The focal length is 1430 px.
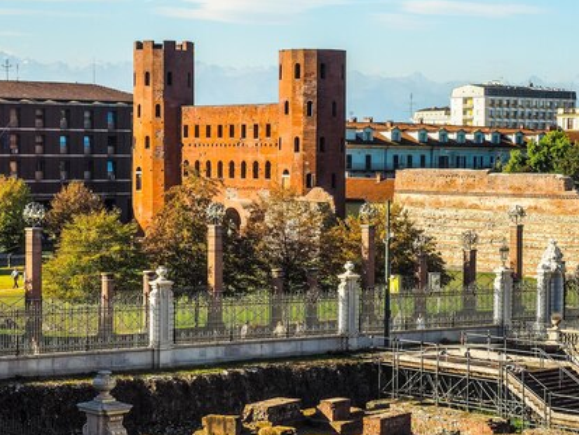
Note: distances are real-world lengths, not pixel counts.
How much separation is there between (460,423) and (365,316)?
771 cm

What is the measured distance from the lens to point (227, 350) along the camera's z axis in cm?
3679

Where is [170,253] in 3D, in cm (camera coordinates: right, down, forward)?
(-447, 134, 5373)

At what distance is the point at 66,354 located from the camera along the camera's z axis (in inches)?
1319

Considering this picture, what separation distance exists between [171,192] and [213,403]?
2698 centimetres

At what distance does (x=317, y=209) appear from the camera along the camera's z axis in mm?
62704

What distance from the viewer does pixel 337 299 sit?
39755 millimetres

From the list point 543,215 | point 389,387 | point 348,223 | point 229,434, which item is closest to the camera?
point 229,434

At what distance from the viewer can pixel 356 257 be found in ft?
184

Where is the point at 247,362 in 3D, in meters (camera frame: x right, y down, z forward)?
(-1.08, 3.74, 37.02)

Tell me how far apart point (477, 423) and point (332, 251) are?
23523 millimetres

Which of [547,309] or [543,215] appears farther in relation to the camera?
[543,215]

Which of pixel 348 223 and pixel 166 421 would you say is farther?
pixel 348 223

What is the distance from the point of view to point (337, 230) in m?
57.4

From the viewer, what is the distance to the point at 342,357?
128 ft

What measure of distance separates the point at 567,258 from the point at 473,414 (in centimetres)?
4342

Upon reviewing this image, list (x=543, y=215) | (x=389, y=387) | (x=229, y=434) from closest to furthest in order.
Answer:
(x=229, y=434)
(x=389, y=387)
(x=543, y=215)

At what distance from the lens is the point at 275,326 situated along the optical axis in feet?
126

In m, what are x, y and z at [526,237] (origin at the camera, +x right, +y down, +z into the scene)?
(13.13, 1.13, 79.50)

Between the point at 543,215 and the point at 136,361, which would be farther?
the point at 543,215

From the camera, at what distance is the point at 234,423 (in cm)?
3229

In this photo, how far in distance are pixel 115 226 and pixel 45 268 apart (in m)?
3.11

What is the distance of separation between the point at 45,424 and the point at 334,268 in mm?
25131
